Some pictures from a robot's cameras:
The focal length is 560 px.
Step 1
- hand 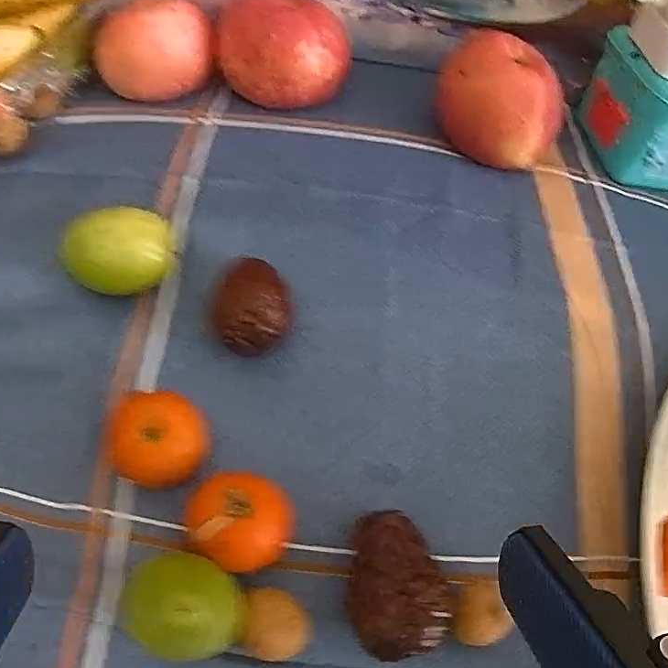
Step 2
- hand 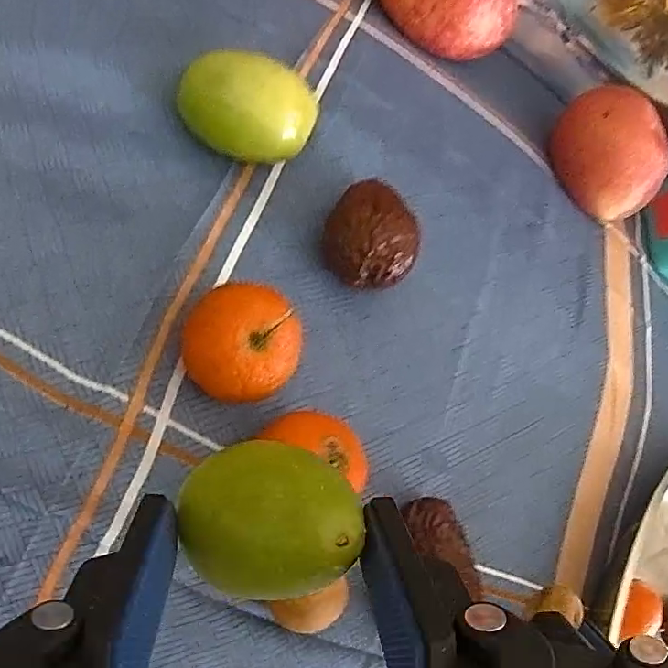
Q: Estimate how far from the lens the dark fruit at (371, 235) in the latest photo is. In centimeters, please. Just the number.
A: 18
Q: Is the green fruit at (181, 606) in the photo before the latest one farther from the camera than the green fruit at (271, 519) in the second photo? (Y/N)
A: Y.
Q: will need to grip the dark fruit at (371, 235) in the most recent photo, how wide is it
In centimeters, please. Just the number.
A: 4
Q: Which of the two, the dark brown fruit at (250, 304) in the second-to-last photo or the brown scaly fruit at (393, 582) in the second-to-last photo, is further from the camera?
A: dark brown fruit
